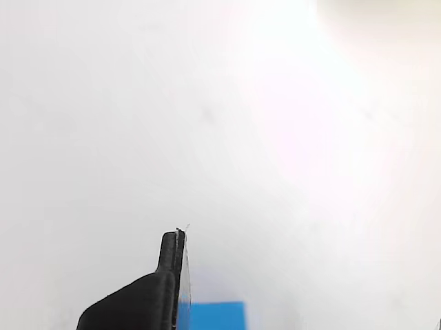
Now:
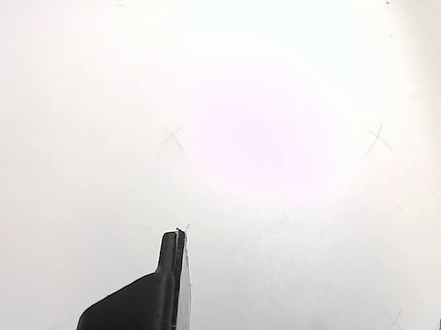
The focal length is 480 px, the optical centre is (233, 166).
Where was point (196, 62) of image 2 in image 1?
[402, 231]
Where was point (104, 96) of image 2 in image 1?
[330, 272]
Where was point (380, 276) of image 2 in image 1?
out of view
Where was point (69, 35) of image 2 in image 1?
[278, 202]
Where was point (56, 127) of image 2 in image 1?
[289, 306]
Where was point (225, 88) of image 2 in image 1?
[426, 254]
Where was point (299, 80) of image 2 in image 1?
out of view
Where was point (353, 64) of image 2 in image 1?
out of view
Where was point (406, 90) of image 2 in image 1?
out of view
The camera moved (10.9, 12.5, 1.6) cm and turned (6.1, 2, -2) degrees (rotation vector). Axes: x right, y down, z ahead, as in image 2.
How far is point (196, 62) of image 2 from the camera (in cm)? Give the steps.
In image 1: (402, 231)
Lens distortion: too large to triangulate
Depth: about 24.5 cm
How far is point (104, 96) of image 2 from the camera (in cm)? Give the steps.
In image 1: (330, 272)
Lens distortion: too large to triangulate
Depth: about 23.4 cm
